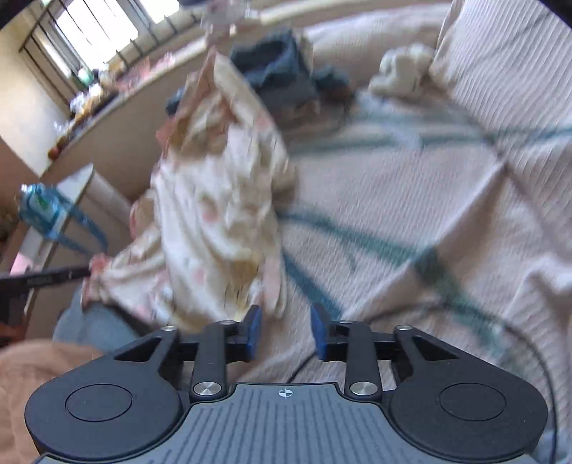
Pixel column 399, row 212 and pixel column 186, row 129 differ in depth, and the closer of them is pixel column 399, row 212.
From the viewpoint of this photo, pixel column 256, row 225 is 28.4 centimeters away.
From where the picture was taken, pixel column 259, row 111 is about 34.8 centimeters away.
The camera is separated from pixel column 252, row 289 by 25.5 centimeters.
